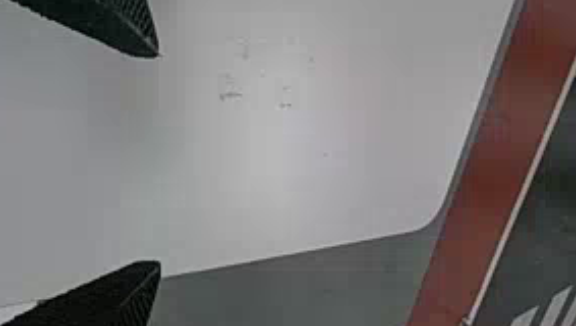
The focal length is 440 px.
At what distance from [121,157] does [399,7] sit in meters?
0.25

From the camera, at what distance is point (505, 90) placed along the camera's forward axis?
2.11m

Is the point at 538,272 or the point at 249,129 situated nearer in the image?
the point at 249,129

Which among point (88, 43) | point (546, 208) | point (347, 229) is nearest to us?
point (88, 43)

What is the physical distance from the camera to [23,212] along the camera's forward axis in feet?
0.85

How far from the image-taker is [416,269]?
235.9 cm

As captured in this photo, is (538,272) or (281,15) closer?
(281,15)

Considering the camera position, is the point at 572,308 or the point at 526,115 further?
the point at 572,308

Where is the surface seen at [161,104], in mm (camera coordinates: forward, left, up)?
(278, 76, 36)

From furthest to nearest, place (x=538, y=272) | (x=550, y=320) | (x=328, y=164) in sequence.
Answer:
1. (x=550, y=320)
2. (x=538, y=272)
3. (x=328, y=164)

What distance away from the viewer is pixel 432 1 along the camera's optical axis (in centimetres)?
37.9

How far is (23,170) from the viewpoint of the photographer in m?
0.25

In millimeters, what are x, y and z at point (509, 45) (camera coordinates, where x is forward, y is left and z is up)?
(1976, -1044, 552)

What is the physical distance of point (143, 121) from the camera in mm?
276

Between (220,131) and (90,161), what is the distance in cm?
8.3

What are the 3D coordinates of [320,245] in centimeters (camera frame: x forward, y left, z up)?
(42.1, -3.2, -7.8)

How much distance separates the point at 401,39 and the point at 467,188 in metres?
2.09

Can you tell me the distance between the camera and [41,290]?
282mm

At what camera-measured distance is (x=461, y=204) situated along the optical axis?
7.561 ft

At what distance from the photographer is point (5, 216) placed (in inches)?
10.01

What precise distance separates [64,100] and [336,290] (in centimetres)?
187.1

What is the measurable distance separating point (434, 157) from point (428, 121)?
5.3cm

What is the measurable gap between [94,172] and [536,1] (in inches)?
89.17
